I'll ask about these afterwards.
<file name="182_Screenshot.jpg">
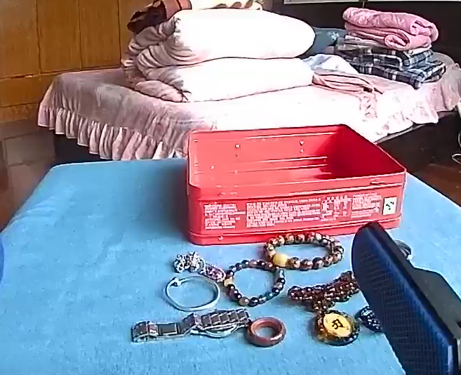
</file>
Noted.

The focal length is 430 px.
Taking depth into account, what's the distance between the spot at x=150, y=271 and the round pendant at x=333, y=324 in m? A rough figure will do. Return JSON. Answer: {"value_m": 0.2}
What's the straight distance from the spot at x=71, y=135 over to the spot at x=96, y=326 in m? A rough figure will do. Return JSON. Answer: {"value_m": 2.0}
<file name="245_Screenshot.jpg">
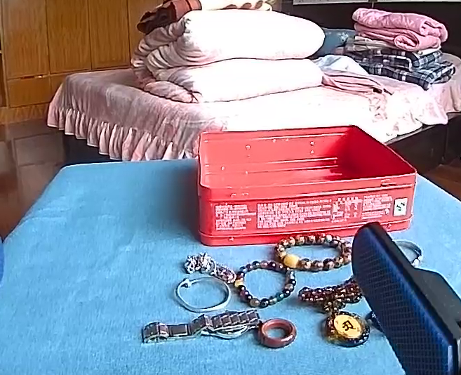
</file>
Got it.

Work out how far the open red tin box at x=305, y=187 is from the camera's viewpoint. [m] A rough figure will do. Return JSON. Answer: {"value_m": 0.5}
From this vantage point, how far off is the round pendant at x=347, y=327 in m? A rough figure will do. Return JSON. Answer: {"value_m": 0.3}
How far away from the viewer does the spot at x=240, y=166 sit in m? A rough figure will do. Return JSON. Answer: {"value_m": 0.7}
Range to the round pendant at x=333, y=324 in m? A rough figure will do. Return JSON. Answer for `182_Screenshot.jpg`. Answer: {"value_m": 0.3}
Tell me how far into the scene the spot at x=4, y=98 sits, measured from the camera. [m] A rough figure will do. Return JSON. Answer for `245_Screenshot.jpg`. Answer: {"value_m": 3.2}
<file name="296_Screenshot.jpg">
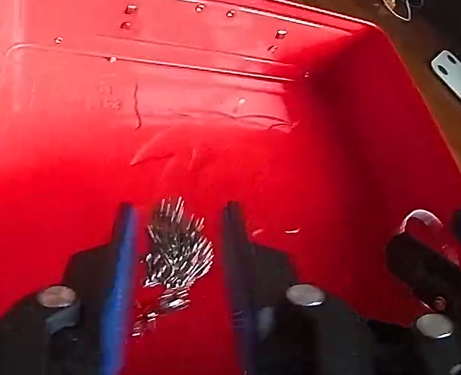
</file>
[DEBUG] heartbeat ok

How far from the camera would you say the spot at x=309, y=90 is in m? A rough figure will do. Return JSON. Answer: {"value_m": 0.3}
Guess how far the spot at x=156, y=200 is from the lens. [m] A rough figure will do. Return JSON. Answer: {"value_m": 0.2}
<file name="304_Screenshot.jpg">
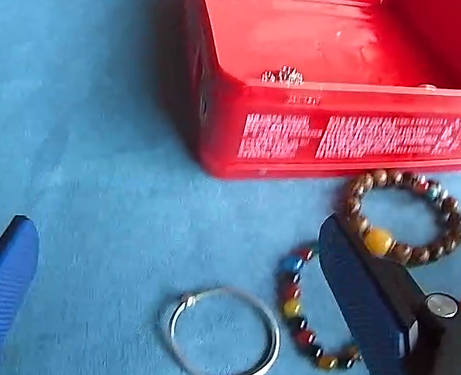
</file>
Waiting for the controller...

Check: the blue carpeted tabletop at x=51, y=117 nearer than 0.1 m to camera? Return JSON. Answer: {"value": false}
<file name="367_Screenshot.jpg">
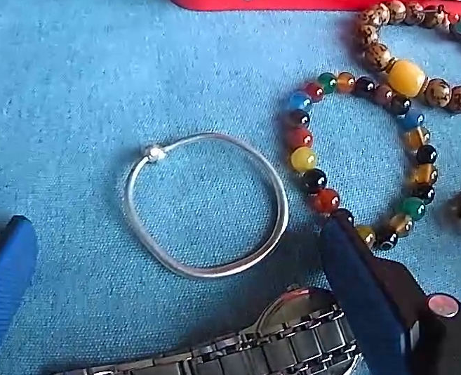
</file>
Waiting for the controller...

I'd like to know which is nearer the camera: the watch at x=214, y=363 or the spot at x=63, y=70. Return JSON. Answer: {"value": "watch at x=214, y=363"}
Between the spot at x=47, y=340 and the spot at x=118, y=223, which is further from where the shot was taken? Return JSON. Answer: {"value": "spot at x=118, y=223"}
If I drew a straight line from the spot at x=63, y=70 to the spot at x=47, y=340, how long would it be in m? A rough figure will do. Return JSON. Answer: {"value_m": 0.1}
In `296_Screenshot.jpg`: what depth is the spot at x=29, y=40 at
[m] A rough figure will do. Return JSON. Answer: {"value_m": 0.2}
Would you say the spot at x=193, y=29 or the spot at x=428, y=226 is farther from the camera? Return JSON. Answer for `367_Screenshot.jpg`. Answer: {"value": "spot at x=193, y=29"}
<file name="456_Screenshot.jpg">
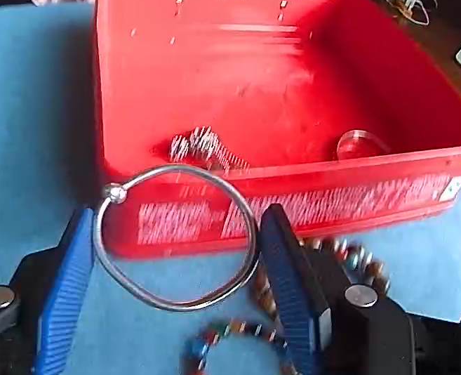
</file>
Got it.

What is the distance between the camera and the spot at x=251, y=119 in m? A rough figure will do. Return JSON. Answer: {"value_m": 0.3}
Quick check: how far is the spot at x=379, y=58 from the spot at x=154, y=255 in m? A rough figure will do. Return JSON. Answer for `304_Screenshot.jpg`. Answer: {"value_m": 0.3}
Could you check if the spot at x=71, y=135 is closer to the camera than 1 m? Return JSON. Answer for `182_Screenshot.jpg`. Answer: {"value": false}
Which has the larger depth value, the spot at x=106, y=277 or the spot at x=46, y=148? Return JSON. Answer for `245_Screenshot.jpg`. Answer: {"value": "spot at x=46, y=148"}
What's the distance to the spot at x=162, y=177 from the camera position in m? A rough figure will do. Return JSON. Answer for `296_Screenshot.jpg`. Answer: {"value_m": 0.2}
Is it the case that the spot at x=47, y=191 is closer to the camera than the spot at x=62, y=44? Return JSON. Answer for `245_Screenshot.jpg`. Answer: {"value": true}
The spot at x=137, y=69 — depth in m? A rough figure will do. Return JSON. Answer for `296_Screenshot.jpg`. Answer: {"value_m": 0.3}
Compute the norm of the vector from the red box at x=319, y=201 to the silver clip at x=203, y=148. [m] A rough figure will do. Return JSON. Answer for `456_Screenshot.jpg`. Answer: {"value_m": 0.1}
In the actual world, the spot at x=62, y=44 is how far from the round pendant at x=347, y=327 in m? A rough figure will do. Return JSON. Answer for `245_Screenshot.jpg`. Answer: {"value_m": 3.6}
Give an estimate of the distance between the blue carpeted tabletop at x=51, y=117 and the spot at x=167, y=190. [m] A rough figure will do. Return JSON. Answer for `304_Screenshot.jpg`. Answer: {"value_m": 0.1}
